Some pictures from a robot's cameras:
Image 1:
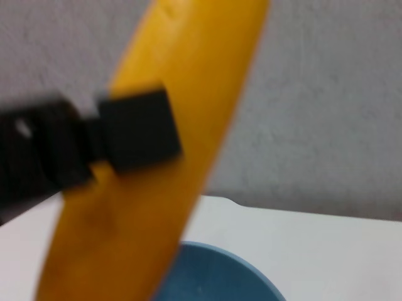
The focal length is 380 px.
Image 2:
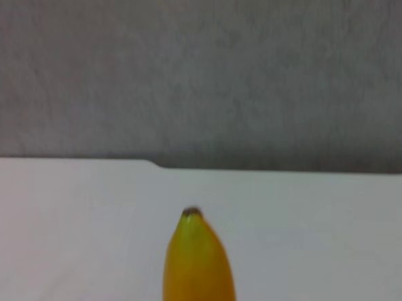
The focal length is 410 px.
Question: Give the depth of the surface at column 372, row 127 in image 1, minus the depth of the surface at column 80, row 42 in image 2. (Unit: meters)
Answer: -0.114 metres

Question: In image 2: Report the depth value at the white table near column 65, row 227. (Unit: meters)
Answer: 0.518 metres

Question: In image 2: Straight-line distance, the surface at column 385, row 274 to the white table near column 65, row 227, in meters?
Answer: 0.365 metres

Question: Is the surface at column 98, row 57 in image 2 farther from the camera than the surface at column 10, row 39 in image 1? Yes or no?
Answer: No

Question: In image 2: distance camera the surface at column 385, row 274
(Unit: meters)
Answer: 0.351 metres

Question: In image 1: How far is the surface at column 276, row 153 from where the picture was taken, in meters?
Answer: 0.586 metres

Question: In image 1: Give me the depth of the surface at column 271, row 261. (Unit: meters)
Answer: 0.469 metres

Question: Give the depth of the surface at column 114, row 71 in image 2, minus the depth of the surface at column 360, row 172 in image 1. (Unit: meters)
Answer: 0.083 metres

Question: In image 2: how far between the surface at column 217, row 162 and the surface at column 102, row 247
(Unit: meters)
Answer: 0.217 metres

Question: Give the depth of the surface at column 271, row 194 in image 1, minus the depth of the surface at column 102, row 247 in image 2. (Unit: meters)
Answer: 0.155 metres

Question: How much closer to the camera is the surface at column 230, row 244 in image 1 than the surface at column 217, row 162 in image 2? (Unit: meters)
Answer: 0.084 metres

